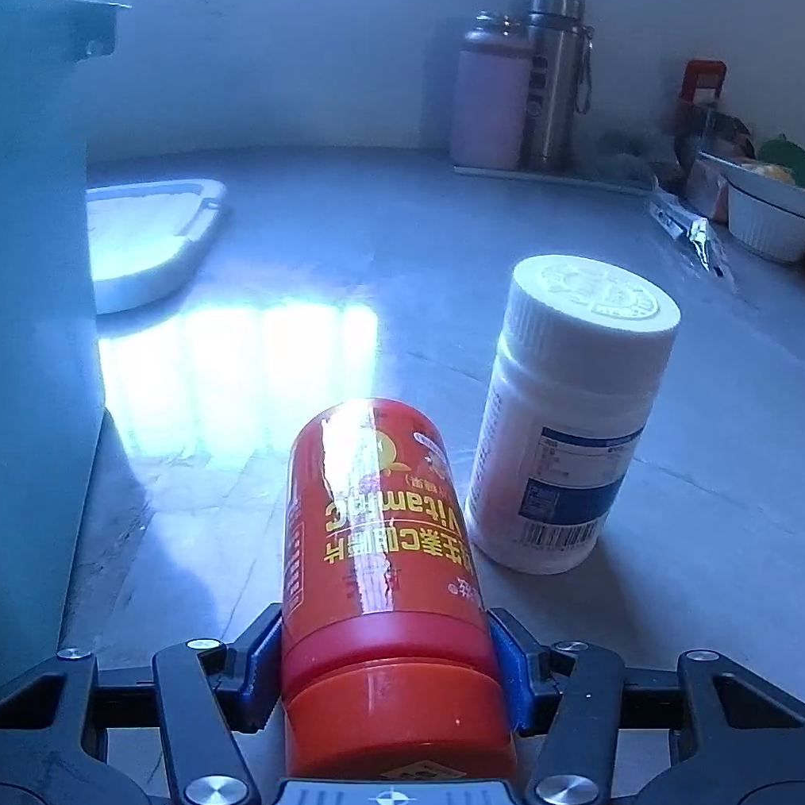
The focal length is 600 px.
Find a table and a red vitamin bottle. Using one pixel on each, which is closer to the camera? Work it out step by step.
Table: at (719, 562), depth: about 20.0 cm
Red vitamin bottle: at (382, 562), depth: about 12.0 cm
Comparison: 12.0 < 20.0
Closer: red vitamin bottle
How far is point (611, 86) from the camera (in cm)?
62.8
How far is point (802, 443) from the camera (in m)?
0.26
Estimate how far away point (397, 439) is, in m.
0.15
